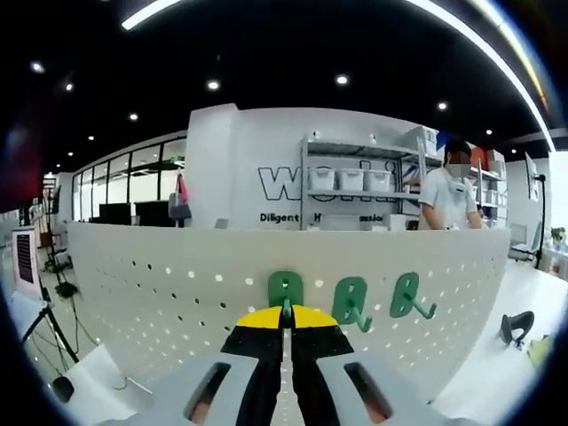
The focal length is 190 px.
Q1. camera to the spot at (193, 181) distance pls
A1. Somewhere near 91.2in.

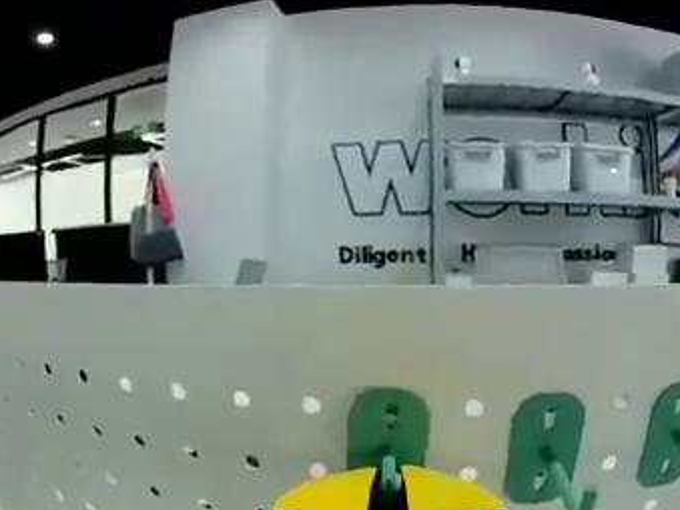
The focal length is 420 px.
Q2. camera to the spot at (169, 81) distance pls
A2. Somewhere near 96.5in.

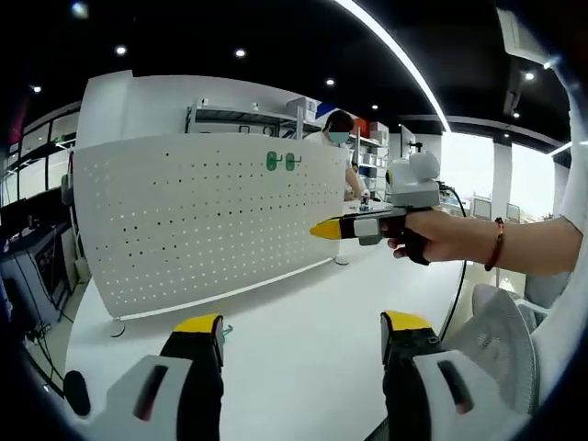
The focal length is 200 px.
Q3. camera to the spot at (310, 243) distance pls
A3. Somewhere near 22.7in.

